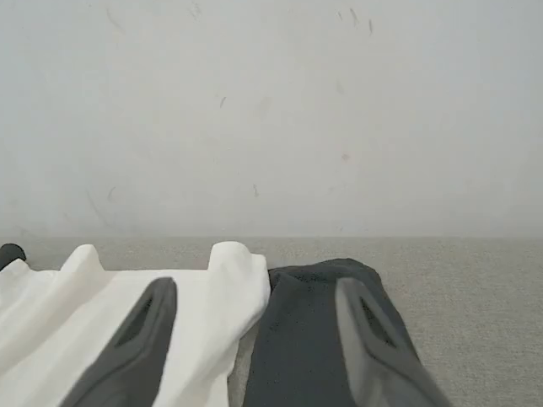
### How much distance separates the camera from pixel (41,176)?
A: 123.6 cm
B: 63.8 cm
B

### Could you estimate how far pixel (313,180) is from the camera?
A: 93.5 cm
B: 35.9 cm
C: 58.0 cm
C

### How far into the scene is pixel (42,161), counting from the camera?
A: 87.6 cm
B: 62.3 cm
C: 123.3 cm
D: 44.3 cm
B

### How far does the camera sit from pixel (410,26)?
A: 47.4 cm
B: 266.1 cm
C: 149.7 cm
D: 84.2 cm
A

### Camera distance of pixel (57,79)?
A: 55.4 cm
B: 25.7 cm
A

